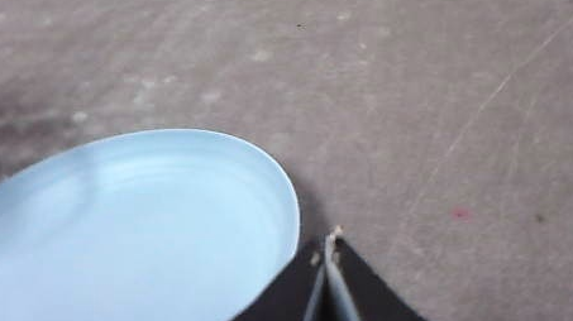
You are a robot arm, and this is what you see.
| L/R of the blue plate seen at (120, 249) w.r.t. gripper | left |
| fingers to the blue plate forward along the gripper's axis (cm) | 14.9 |
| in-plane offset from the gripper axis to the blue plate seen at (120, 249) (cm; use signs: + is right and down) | -10.9, 9.2 |
